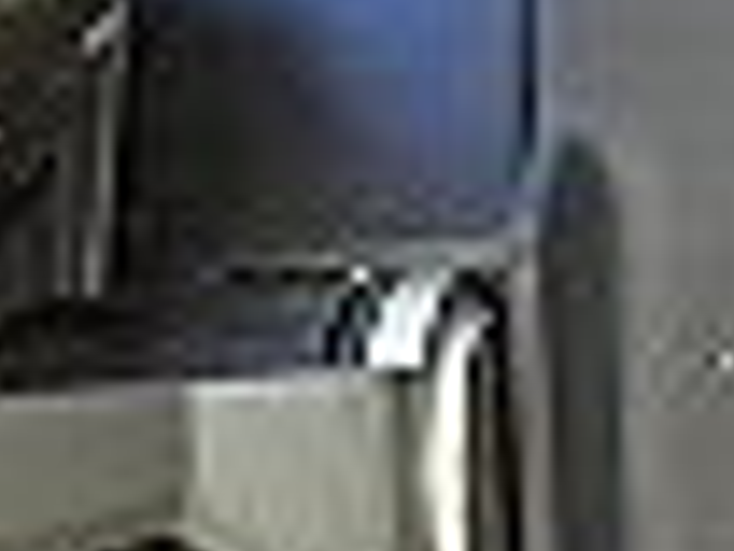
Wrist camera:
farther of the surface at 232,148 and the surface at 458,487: surface at 232,148
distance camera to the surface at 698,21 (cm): 40.6
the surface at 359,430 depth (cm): 31.0
